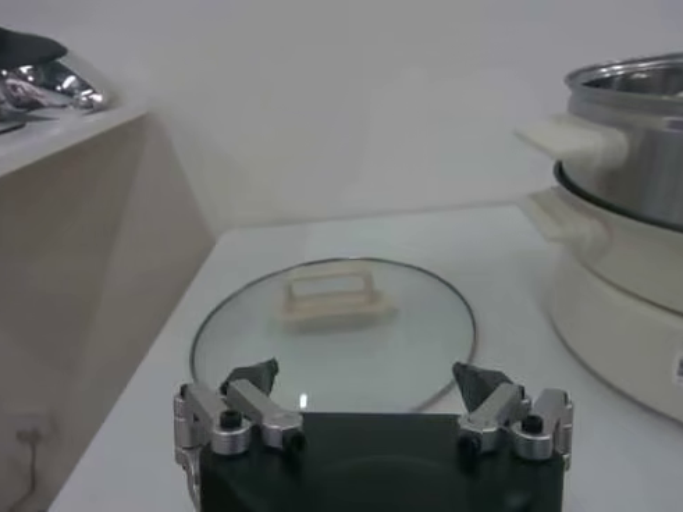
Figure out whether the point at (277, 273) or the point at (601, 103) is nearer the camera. the point at (601, 103)
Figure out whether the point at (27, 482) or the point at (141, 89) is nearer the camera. the point at (141, 89)
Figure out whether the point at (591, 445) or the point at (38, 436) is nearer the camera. the point at (591, 445)
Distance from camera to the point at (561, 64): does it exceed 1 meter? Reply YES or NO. NO
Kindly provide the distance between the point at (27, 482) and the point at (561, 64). 1.362 meters
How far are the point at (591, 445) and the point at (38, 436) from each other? 1.091 meters
